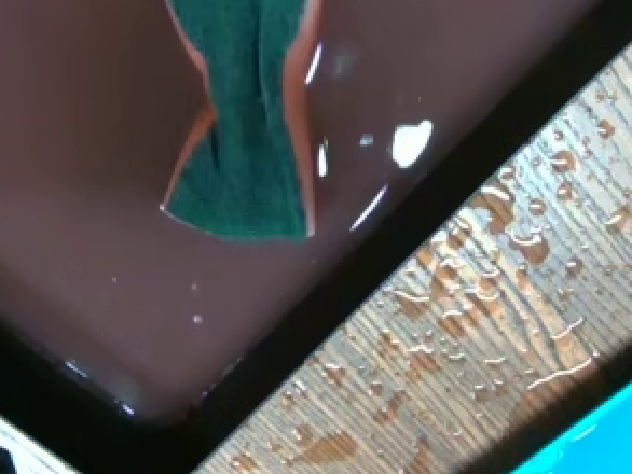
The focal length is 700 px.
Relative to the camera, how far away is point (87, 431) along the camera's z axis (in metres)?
0.268

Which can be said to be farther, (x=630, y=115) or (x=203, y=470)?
(x=203, y=470)

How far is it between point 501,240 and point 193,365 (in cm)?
13.1

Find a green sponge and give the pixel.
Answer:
(242, 95)

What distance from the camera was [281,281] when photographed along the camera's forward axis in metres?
0.271

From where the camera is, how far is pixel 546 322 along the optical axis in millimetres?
283

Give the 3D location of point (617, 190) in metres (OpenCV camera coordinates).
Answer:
(0.118, -0.018, 0.267)

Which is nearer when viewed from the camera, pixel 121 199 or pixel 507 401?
pixel 121 199

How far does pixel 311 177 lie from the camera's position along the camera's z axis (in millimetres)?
248

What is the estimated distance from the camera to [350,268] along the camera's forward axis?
0.862 feet

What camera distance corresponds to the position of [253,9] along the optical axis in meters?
0.215

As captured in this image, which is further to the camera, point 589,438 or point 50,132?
point 589,438

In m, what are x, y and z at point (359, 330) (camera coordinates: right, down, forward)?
(0.018, 0.038, 0.282)

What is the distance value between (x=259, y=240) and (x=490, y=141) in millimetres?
92

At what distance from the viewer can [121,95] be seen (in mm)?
250

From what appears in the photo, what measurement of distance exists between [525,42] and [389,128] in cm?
5.7

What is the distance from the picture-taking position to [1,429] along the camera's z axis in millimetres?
290

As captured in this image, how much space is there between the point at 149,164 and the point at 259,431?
0.119 metres
